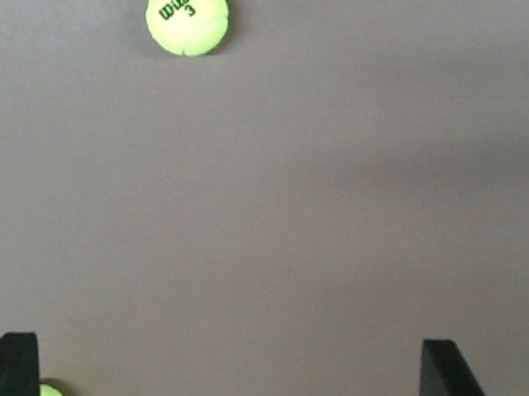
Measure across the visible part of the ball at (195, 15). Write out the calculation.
Actual span ≈ 6.8 cm
Edges: (146, 15), (228, 15)
Span in pixels = 228 − 146 = 82 px
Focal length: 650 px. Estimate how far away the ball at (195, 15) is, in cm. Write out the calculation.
Distance = focal length × actual span ÷ span in pixels = 650 × 6.8 ÷ 82 = 53.9 cm
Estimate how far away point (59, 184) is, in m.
0.617
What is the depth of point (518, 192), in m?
0.617
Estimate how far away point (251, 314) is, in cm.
64.1
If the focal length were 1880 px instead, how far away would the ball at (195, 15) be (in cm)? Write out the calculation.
Distance = focal length × actual span ÷ span in pixels = 1880 × 6.8 ÷ 82 = 155.9 cm
